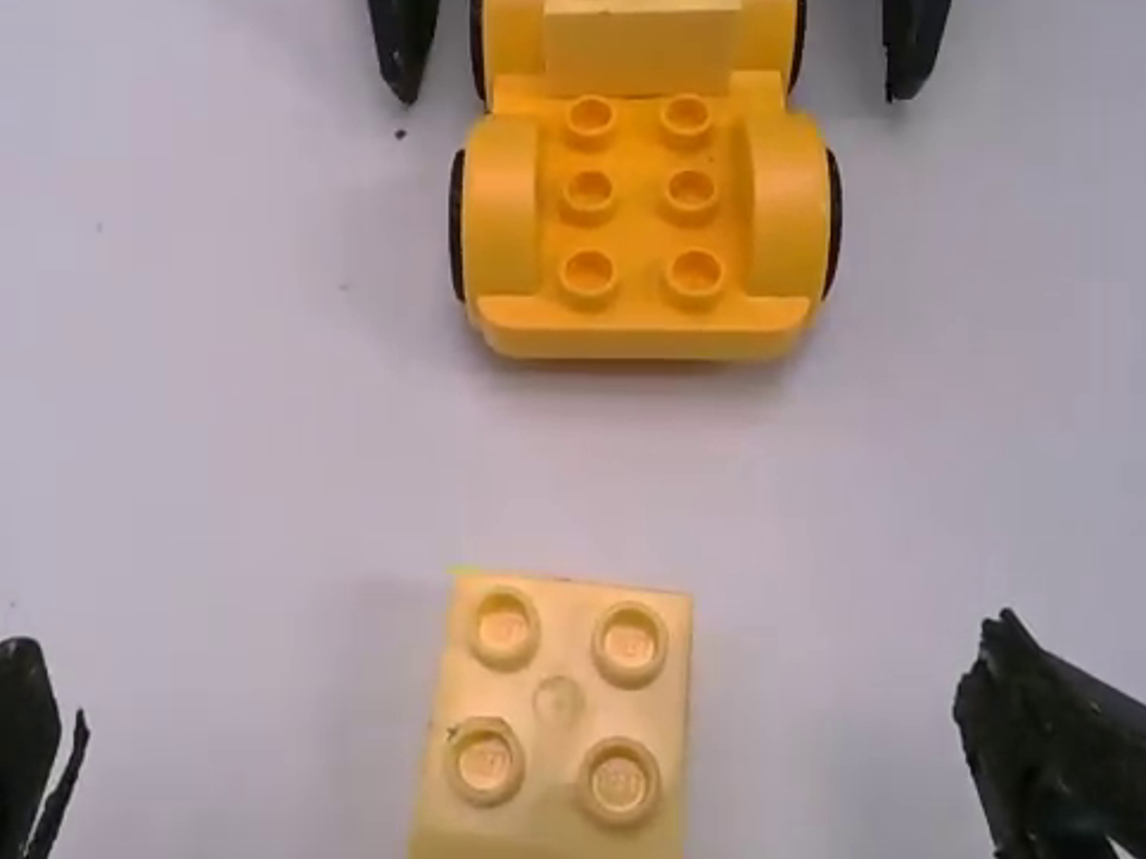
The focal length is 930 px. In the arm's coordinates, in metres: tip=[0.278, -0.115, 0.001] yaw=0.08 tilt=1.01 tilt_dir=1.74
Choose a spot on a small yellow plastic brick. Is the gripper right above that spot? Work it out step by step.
Small yellow plastic brick: at (551, 810)
Where the gripper would land: (526, 730)
Error right in the image ≈ 0.002 m
Error up in the image ≈ -0.008 m
Image right, in the arm's axes = (cos(yaw), sin(yaw)) = (cos(0.08), sin(0.08)) = (0.997, 0.080)
Image up, in the arm's axes = (-sin(yaw), cos(yaw)) = (-0.080, 0.997)
Move = error right × image right + error up × image up = 0.002 × (0.997, 0.080) + (-0.008) × (-0.080, 0.997) = (0.003, -0.008) m
Target = tip + move = (0.278, -0.115) + (0.003, -0.008) = (0.281, -0.123) m
Length of the move = √(0.003² + (-0.008)²) = 0.009 m
Lined up (within 0.02 m)? 0.009 < 0.02, so yes
